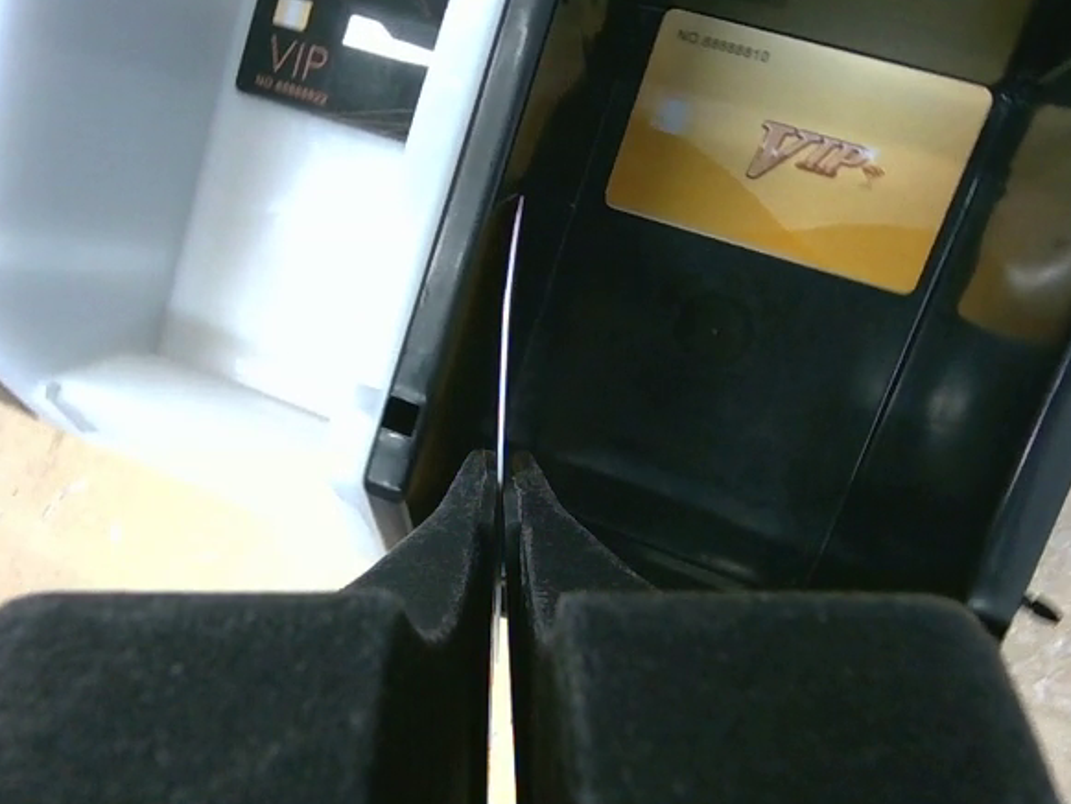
- If you faced the camera, which of your ears, right or left, would be farther from the black card at column 349, row 13?
- Left
- Suppose the black card at column 349, row 13 is to be moved into the gold card at column 812, row 155's column of the photo. Is the needed shift toward the right?
- Yes
- If you stood in front of the camera looking at it, would the gold card at column 812, row 155 be on your left?
- Yes
- Taking image rows numbered from the bottom, is the row of the gold card at column 812, row 155 minus the row of the black card at column 349, row 13 negative or positive?
- Negative
